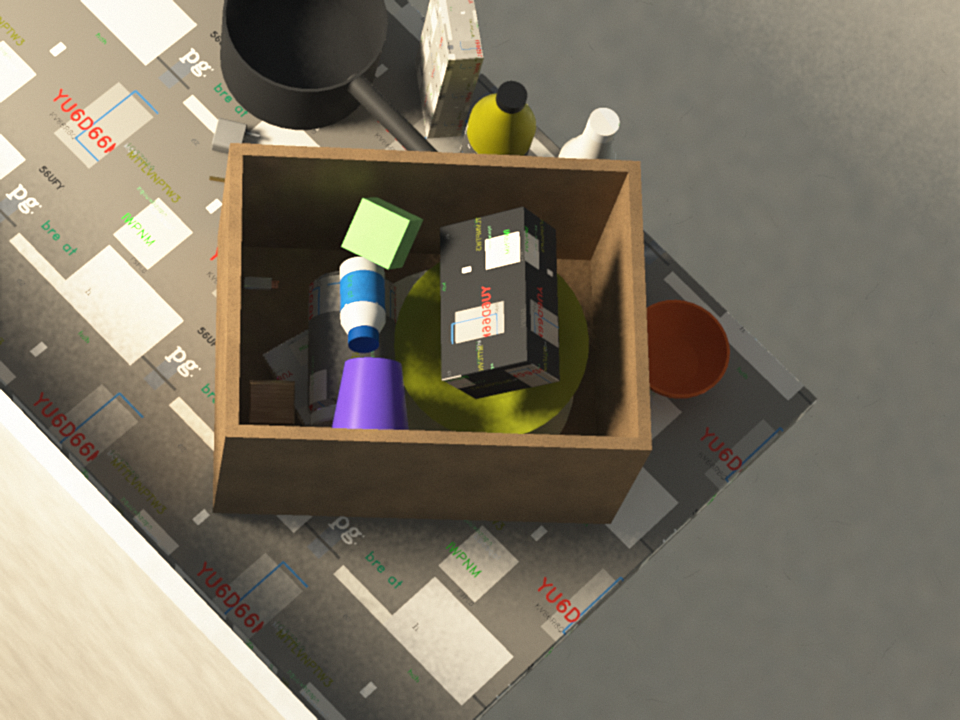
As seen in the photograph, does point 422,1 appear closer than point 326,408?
No

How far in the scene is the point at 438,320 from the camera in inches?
116.01

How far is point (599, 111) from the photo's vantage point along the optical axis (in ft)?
9.547

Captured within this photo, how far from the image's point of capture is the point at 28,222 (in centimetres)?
303.5

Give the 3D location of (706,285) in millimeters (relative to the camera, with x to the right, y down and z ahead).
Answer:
(309, -102, 4068)

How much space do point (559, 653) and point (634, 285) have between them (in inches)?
42.78

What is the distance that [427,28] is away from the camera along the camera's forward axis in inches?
120.73

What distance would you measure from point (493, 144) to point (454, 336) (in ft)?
0.745

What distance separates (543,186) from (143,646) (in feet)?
1.951

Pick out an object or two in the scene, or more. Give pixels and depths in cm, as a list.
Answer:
- plug (260, 283): 303.3 cm
- cube (382, 233): 285.5 cm

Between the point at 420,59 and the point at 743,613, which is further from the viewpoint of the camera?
the point at 743,613

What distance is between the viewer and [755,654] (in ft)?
12.736

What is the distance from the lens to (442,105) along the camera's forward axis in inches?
120.50

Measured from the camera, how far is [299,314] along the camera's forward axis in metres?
3.035

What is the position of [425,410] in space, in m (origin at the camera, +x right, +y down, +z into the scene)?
(-0.053, 0.049, 2.918)

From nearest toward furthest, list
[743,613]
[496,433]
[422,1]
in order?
[496,433]
[743,613]
[422,1]

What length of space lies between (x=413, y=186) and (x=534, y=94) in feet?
4.064

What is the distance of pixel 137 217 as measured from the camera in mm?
3054
